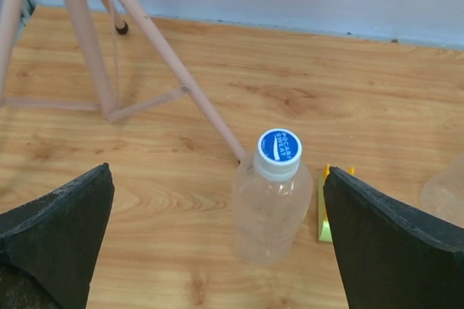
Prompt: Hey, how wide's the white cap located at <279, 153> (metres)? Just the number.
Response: 0.028

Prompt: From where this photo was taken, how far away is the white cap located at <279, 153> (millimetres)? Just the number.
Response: 239

